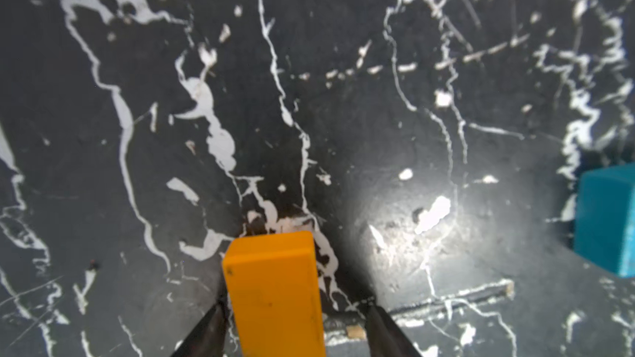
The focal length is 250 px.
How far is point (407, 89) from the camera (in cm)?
7.5
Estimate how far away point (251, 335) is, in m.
0.080
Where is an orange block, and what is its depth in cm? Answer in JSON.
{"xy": [268, 263], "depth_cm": 7.5}
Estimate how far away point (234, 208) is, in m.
0.084
